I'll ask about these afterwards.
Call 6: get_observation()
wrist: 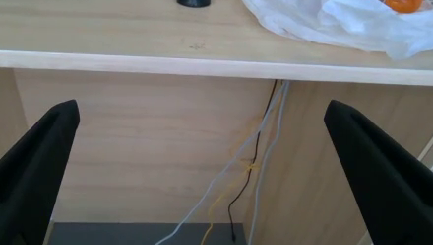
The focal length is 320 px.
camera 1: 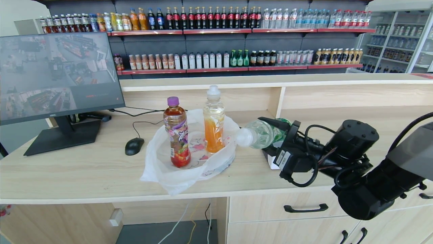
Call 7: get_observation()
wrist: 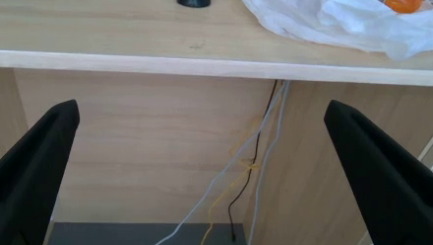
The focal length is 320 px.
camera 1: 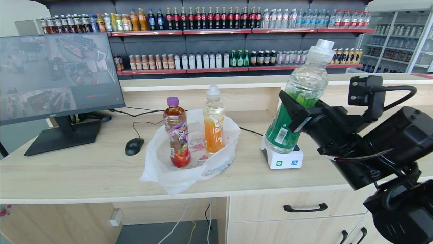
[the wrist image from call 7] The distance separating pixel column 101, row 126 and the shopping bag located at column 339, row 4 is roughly 76 centimeters.
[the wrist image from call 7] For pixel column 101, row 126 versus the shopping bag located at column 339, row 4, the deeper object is pixel column 101, row 126.
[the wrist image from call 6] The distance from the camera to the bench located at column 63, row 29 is 35 centimeters.
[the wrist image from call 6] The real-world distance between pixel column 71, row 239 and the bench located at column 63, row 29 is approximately 98 centimeters.
